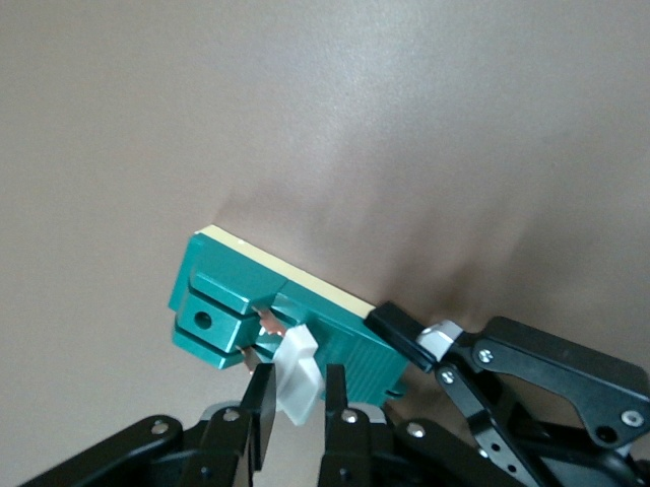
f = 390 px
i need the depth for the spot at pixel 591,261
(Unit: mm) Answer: 176 mm
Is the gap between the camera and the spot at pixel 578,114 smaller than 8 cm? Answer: no
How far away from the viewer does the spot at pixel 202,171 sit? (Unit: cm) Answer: 20.4 cm
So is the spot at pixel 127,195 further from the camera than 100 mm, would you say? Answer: yes
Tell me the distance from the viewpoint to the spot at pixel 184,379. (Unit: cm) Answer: 23.7 cm
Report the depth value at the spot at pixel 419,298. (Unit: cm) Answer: 19.6 cm
